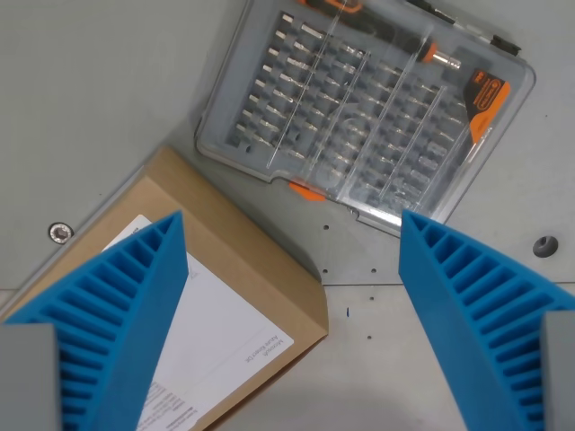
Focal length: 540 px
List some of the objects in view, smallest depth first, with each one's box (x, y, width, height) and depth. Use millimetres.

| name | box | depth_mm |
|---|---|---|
| brown cardboard box | [8, 148, 320, 283] | 322 |
| clear screwdriver bit case | [196, 0, 339, 234] | 332 |

